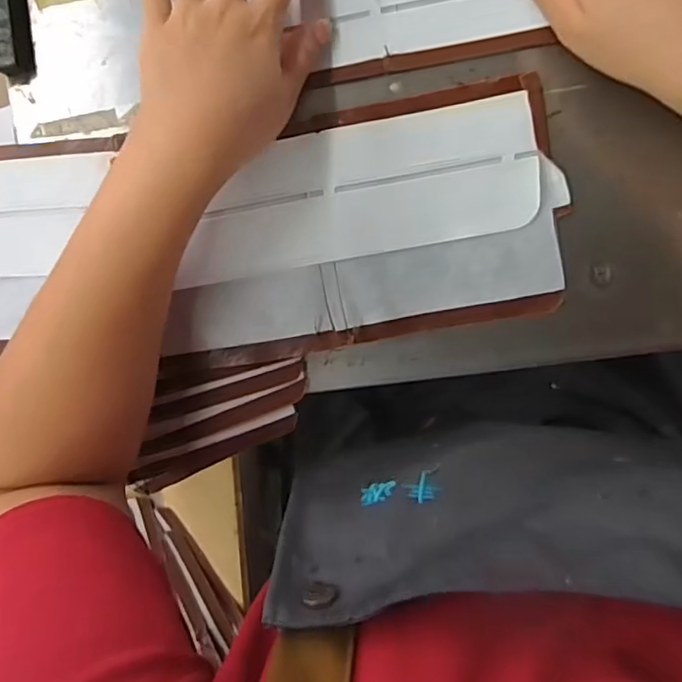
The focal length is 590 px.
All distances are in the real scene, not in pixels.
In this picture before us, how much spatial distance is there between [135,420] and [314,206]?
0.150 meters

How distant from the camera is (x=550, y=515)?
248 millimetres

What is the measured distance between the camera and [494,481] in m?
0.281

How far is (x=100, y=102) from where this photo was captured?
0.312 m

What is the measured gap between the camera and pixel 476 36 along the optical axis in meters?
0.306

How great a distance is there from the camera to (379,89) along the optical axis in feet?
1.027

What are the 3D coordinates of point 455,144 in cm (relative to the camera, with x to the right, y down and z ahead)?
(5.9, -10.7, 31.7)

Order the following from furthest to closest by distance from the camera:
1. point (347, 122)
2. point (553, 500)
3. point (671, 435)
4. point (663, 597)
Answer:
point (671, 435)
point (347, 122)
point (553, 500)
point (663, 597)

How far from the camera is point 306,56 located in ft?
0.953

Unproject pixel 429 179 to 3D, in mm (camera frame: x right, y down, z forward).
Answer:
(45, -88, 319)

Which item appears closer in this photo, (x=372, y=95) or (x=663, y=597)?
(x=663, y=597)

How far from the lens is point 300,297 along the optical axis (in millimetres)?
317

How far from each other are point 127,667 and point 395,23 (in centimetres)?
31.8

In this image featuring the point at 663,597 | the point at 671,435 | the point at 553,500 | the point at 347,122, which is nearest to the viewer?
the point at 663,597

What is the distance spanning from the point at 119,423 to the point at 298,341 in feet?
0.341

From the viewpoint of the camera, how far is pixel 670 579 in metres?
0.206

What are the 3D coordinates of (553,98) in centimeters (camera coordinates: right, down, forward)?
(10.9, -12.9, 31.8)

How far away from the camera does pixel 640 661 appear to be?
0.220 metres

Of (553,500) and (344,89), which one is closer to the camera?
(553,500)

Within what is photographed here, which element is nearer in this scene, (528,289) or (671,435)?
(528,289)

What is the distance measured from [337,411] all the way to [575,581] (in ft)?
1.077

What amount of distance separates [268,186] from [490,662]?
0.754 feet

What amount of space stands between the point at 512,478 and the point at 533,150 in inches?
6.50
